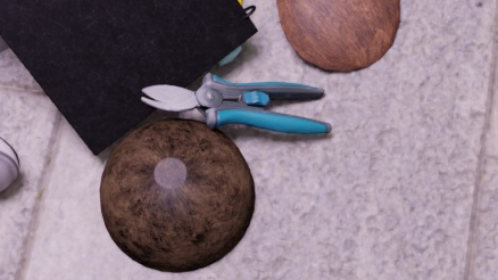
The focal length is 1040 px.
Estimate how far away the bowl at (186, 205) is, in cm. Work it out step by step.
Opposite edges: (99, 195), (255, 195)
Real size ≈ 11.7 cm
Apparent size = 255 - 99 = 156 px
Distance = focal length * real size / apparent size = 1040 * 11.7 / 156 = 78.0 cm
